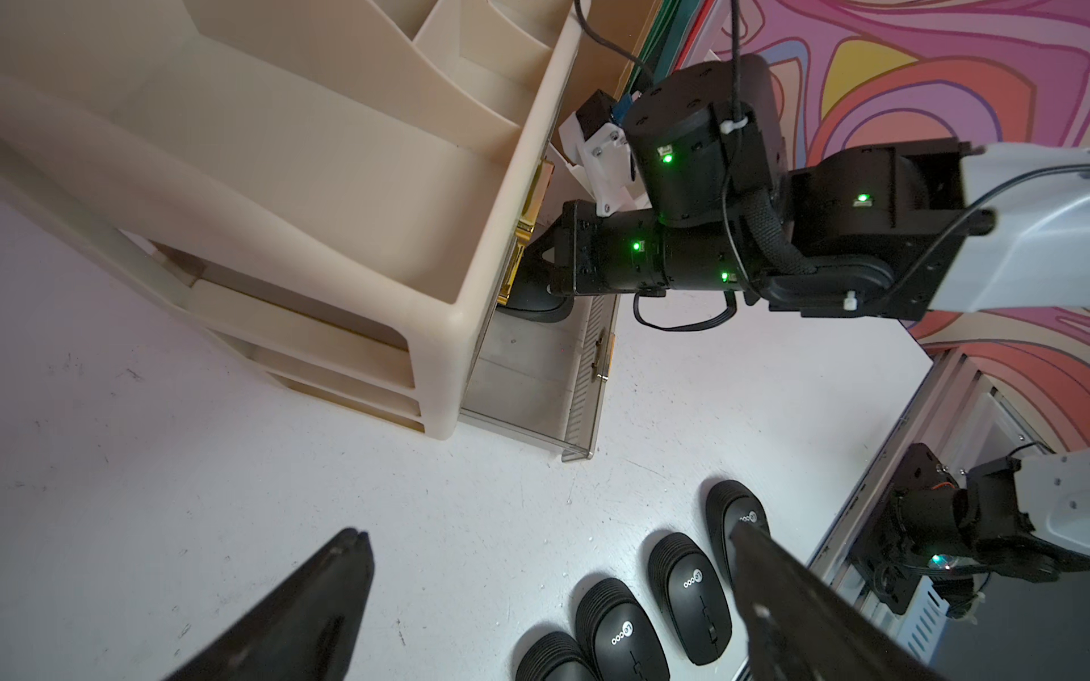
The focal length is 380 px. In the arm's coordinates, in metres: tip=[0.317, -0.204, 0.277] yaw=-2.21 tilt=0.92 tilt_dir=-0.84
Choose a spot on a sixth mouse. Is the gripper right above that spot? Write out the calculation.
Sixth mouse: at (535, 305)
Spot straight below the gripper: (468, 528)
Gap right in the picture: about 0.046 m
Gap up in the picture: about 0.184 m
Picture right, in the arm's axes = (cos(yaw), sin(yaw)) = (cos(-2.21), sin(-2.21)) = (-0.597, -0.803)
Picture up, in the arm's axes = (-sin(yaw), cos(yaw)) = (0.803, -0.597)
Move = gap right * picture right + gap up * picture up = 0.046 * (-0.597, -0.803) + 0.184 * (0.803, -0.597) = (0.120, -0.147) m
Target = tip + move = (0.317, -0.204) + (0.120, -0.147) = (0.437, -0.351) m
Distance to move = sqrt(0.120^2 + (-0.147)^2) = 0.190 m
Lined up (within 0.02 m)? 0.190 >= 0.02, so no
